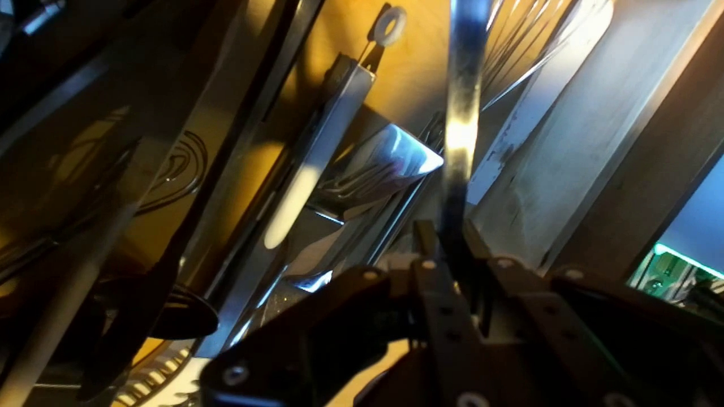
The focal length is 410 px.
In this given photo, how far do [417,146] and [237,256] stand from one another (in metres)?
0.135

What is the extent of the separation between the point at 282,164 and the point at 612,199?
24.6cm

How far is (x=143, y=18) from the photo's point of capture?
19.1 cm

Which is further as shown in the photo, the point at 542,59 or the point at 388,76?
the point at 542,59

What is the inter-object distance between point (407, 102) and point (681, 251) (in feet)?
1.230

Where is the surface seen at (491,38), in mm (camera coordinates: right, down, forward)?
(88, -116, 288)

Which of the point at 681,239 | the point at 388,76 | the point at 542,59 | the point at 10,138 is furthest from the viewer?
the point at 681,239

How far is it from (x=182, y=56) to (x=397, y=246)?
0.694ft

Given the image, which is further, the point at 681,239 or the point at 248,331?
the point at 681,239

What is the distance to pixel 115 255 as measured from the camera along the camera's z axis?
0.792ft

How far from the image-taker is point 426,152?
0.847ft

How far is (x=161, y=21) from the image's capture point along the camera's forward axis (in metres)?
0.195

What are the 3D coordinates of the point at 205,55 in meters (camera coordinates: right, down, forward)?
(-0.075, -0.070, 0.194)

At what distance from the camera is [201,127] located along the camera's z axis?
220 mm

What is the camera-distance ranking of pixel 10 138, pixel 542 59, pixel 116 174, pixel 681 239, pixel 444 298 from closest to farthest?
pixel 444 298, pixel 10 138, pixel 116 174, pixel 542 59, pixel 681 239

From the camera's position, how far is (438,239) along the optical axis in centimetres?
15.1

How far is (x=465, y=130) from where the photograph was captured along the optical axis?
5.25 inches

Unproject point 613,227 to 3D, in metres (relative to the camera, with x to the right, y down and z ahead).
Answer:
(0.186, 0.017, 0.311)

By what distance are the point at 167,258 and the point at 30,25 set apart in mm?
121

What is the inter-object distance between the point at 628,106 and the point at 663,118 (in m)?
0.024

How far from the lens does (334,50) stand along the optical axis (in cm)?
24.4

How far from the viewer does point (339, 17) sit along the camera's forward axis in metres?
0.236

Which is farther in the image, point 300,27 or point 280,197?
point 280,197
